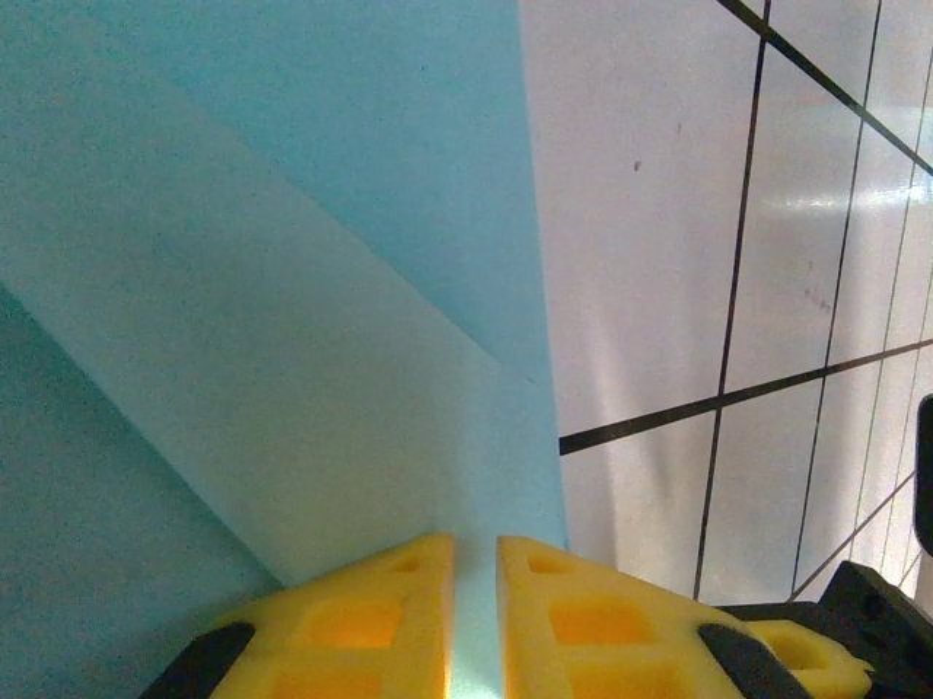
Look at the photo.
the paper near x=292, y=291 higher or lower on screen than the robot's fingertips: higher
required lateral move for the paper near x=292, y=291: left
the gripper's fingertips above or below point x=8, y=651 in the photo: above
